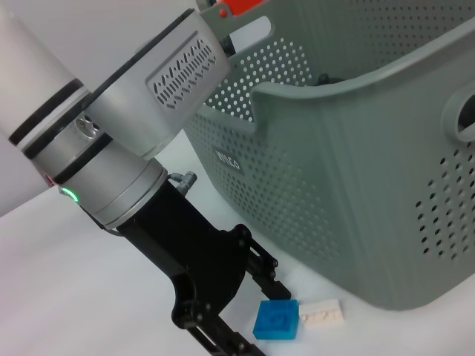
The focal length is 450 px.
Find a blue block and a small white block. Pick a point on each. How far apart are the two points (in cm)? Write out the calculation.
Blue block: pixel (276, 320), depth ≈ 35.6 cm
Small white block: pixel (322, 311), depth ≈ 34.5 cm
Difference across the image ≈ 3.6 cm
Depth difference = 35.6 - 34.5 = 1.1 cm
Total distance = √(difference across the image² + depth difference²) = √(3.6² + 1.1²) = 3.8 cm
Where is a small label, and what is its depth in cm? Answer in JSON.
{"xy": [226, 158], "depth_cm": 39.8}
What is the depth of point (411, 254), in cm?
29.3
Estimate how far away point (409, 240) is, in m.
0.28
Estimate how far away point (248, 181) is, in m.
0.39
